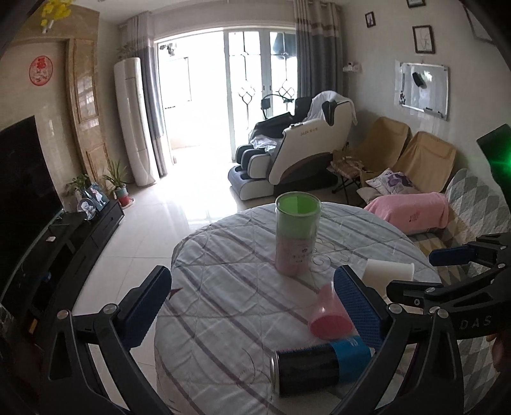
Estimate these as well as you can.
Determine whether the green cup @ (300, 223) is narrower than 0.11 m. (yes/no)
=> yes
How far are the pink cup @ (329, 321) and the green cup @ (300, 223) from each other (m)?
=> 0.139 m
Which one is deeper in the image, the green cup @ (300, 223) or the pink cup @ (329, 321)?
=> the green cup
